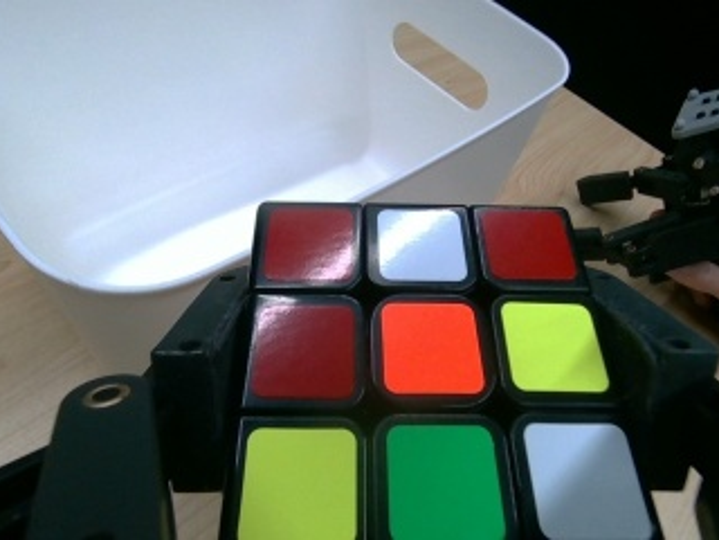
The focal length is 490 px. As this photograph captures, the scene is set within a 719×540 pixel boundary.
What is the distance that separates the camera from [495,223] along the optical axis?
0.10m

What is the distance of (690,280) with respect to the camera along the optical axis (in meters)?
0.32

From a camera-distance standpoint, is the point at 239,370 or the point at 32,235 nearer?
the point at 239,370

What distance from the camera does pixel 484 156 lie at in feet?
0.71

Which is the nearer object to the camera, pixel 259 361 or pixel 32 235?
pixel 259 361

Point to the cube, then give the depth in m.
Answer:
(421, 365), 0.078 m

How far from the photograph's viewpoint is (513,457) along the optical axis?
0.227 feet

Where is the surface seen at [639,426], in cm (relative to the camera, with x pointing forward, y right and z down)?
(7.2, 4.1, 2.3)

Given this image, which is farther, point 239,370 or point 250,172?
point 250,172

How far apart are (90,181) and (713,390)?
0.31 metres

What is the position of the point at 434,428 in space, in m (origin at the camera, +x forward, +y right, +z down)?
(0.072, 0.011, 0.023)

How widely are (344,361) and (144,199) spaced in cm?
28.2

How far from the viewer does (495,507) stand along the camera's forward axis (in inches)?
2.58

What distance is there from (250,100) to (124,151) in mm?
92

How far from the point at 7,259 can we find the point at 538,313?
0.32m

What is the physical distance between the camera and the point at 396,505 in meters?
0.07

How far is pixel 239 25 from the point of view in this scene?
297 millimetres

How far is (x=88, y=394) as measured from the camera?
0.07 meters
